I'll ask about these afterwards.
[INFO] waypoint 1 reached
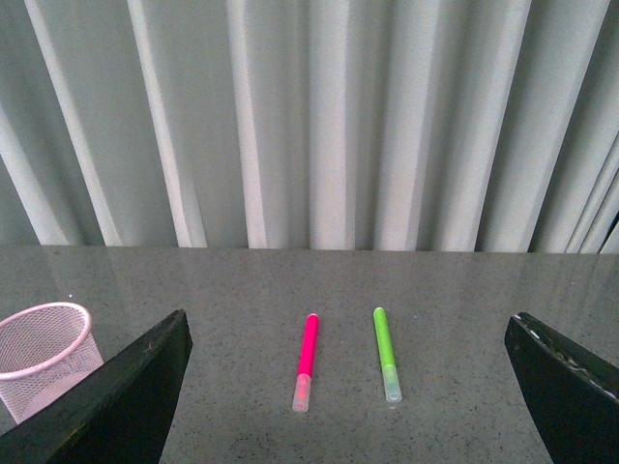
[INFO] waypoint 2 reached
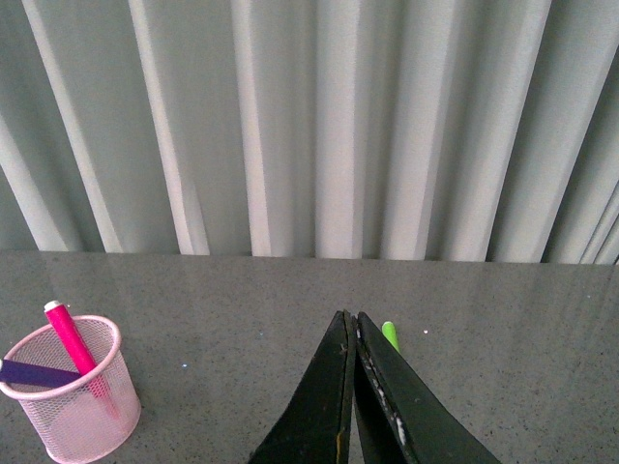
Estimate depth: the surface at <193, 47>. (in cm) 50.4 cm
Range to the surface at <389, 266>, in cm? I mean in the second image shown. 61.3 cm
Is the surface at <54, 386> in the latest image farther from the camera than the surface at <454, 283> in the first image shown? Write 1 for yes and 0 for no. 0
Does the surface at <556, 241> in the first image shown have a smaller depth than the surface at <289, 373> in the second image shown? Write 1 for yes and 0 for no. 0
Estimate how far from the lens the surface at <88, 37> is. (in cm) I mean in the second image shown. 49.2 cm
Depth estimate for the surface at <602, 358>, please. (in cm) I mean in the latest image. 43.7 cm
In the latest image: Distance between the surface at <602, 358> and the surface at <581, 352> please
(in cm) 2.1 cm
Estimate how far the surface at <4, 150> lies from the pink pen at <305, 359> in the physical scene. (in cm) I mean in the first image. 55.0 cm
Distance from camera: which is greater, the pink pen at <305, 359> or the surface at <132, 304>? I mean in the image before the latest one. the surface at <132, 304>
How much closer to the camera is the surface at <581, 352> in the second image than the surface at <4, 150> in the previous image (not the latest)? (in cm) 13.1 cm
